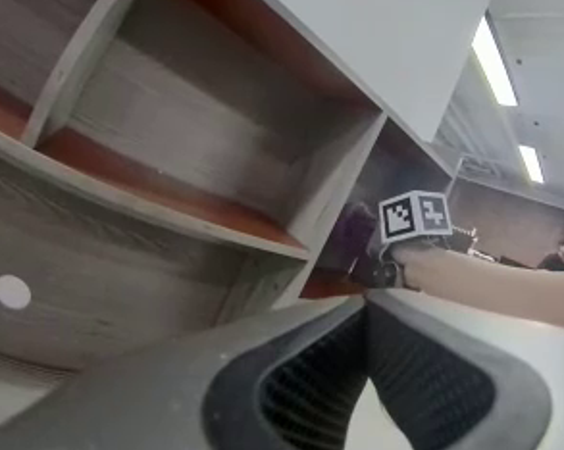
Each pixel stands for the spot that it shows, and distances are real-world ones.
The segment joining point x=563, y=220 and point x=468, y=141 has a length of 2.25 metres.
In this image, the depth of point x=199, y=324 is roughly 0.48 metres.
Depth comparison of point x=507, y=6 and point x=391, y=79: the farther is point x=507, y=6.
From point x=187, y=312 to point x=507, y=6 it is 2.45 metres.
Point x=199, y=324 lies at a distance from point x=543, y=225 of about 5.63 metres.
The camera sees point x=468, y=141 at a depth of 3.82 metres.
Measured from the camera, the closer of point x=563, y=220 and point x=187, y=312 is point x=187, y=312.
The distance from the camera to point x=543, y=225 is 3.81 metres.
